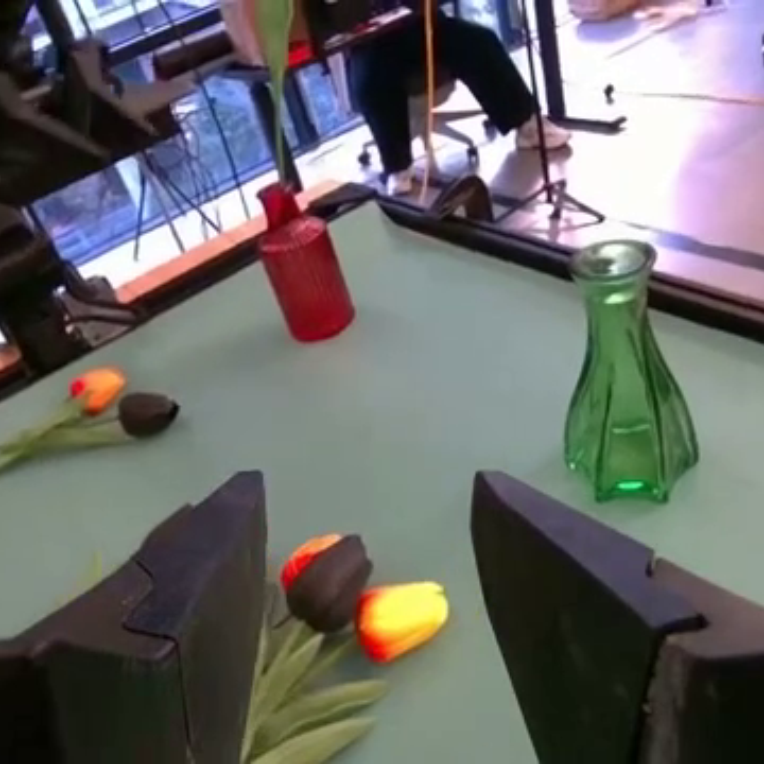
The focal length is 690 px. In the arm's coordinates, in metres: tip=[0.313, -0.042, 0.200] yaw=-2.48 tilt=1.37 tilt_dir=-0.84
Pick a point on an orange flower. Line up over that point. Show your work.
Orange flower: at (402, 612)
Going straight down, the gripper lands: below the picture
Error right in the picture ~ -0.034 m
Error up in the picture ~ 0.126 m
Picture right, in the arm's axes = (cos(yaw), sin(yaw)) = (cos(-2.48), sin(-2.48)) = (-0.789, -0.614)
Picture up, in the arm's axes = (-sin(yaw), cos(yaw)) = (0.614, -0.789)
Move = error right * picture right + error up * picture up = -0.034 * (-0.789, -0.614) + 0.126 * (0.614, -0.789) = (0.104, -0.079) m
Goal = tip + move = (0.313, -0.042) + (0.104, -0.079) = (0.417, -0.121) m
Distance to move = sqrt(0.104**2 + (-0.079)**2) = 0.131 m
Lined up before the move (within 0.02 m)? 0.131 >= 0.02, so no
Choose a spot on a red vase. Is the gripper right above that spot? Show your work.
Red vase: at (298, 253)
Going straight down, the gripper lands: below the picture
Error right in the picture ~ -0.069 m
Error up in the picture ~ 0.426 m
Picture right, in the arm's axes = (cos(yaw), sin(yaw)) = (cos(-2.48), sin(-2.48)) = (-0.789, -0.614)
Picture up, in the arm's axes = (-sin(yaw), cos(yaw)) = (0.614, -0.789)
Move = error right * picture right + error up * picture up = -0.069 * (-0.789, -0.614) + 0.426 * (0.614, -0.789) = (0.316, -0.294) m
Goal = tip + move = (0.313, -0.042) + (0.316, -0.294) = (0.629, -0.336) m
Distance to move = sqrt(0.316**2 + (-0.294)**2) = 0.432 m
Lined up (within 0.02 m)? 0.432 >= 0.02, so no
